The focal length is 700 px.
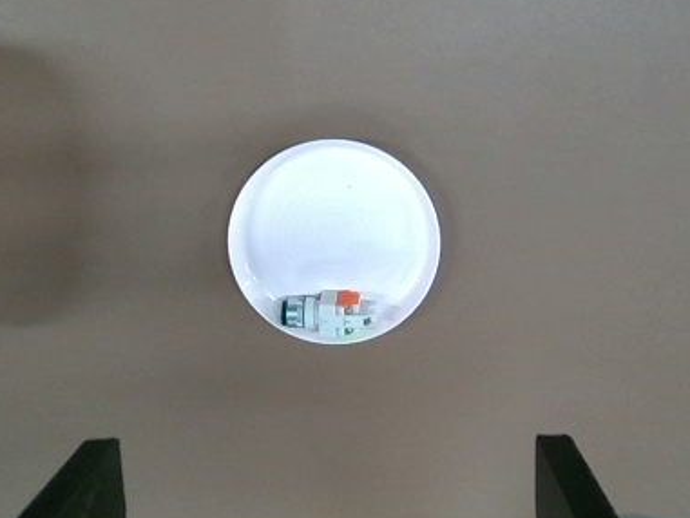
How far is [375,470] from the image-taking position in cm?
69.5

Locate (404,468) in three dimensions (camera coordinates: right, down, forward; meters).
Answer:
(0.058, 0.200, 0.692)

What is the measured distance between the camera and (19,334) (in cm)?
67.7

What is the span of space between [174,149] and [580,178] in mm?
356

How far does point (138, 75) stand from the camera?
1.963 feet

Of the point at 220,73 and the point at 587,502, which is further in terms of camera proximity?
the point at 220,73

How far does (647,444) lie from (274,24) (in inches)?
20.37

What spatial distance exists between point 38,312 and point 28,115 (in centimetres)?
18.3

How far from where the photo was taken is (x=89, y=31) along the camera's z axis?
1.936 feet

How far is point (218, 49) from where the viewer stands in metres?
0.587

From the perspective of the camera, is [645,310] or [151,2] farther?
[645,310]

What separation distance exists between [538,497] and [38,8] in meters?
0.592

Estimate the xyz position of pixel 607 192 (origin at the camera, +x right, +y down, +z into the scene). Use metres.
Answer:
(0.230, -0.058, 0.601)

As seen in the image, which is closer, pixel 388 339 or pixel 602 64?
pixel 602 64

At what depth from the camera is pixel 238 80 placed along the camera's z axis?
594 mm

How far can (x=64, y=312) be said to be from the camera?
66.7cm

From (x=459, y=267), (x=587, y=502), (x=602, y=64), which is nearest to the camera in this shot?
(x=587, y=502)

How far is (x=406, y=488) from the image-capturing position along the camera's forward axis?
69.8cm

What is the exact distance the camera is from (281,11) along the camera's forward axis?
0.575 meters

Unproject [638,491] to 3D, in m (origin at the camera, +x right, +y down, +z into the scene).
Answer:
(0.283, 0.224, 0.684)

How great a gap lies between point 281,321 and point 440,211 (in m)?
0.172

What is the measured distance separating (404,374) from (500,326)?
9.9 centimetres

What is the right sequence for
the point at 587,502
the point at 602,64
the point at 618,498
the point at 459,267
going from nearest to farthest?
the point at 587,502
the point at 602,64
the point at 459,267
the point at 618,498
